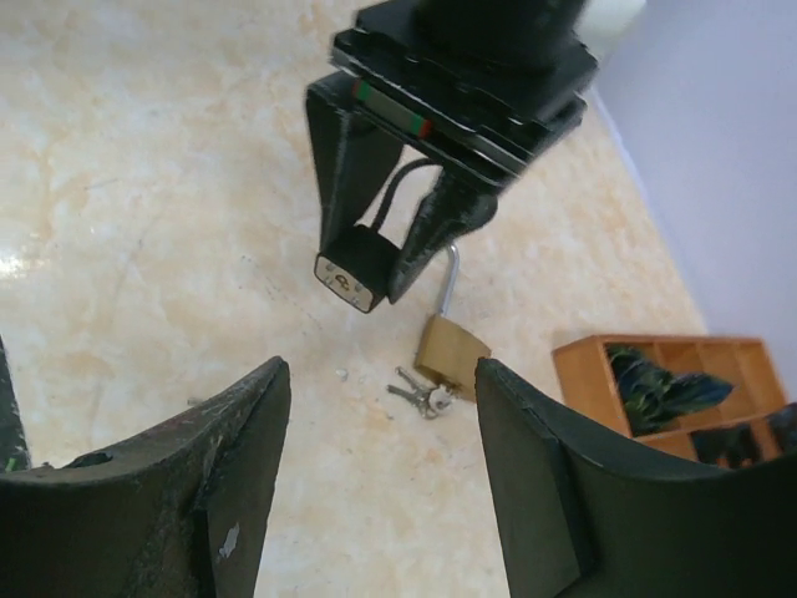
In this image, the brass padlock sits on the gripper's right.
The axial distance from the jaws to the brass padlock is 11.8 cm.
